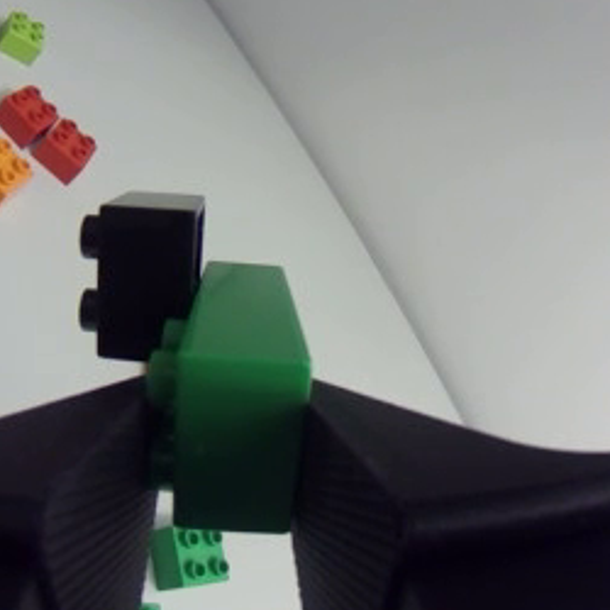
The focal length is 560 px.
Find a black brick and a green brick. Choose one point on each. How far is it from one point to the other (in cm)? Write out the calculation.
Black brick: at (147, 272), depth: about 10.6 cm
Green brick: at (233, 401), depth: about 7.7 cm
Offset in the image plane: about 2.3 cm
Depth offset = 10.6 - 7.7 = 2.9 cm
Total distance = sqrt(offset in the image plane^2 + depth offset^2) = sqrt(2.3^2 + 2.9^2) = 3.7 cm
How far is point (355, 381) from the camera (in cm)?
49.5
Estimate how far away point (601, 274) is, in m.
0.59
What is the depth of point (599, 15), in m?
0.56
